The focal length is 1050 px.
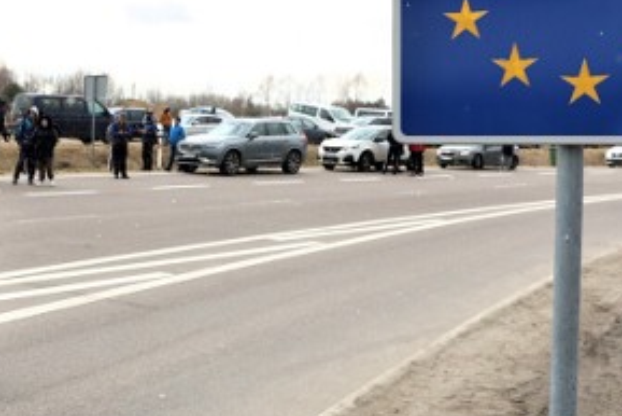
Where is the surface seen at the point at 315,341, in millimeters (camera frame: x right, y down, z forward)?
(26, 1190, 9575)

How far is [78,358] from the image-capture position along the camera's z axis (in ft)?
27.7

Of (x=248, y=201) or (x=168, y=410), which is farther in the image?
(x=248, y=201)

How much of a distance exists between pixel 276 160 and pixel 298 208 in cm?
1180

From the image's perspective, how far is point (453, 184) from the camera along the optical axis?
33651mm

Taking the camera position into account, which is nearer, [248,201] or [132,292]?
[132,292]

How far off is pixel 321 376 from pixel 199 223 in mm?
10971

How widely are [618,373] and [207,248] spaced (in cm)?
825

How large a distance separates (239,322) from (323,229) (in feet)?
28.6

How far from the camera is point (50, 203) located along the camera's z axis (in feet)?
70.0

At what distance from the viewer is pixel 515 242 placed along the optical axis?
59.9 ft

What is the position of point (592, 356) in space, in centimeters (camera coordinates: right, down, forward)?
(222, 117, 883)

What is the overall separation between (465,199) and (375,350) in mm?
18536

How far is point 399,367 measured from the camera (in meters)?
8.25

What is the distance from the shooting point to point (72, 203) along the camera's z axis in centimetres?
2144

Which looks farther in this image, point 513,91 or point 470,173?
point 470,173

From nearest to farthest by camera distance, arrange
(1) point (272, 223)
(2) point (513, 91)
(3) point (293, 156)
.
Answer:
(2) point (513, 91) < (1) point (272, 223) < (3) point (293, 156)

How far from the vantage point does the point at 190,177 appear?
3116 centimetres

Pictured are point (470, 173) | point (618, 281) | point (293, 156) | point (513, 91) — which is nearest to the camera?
point (513, 91)

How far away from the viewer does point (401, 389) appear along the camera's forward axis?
7.58 m

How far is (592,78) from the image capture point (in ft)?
7.91

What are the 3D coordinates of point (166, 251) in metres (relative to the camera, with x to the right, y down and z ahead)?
(-2.10, 0.63, 15.21)

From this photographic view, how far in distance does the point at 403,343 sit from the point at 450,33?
288 inches
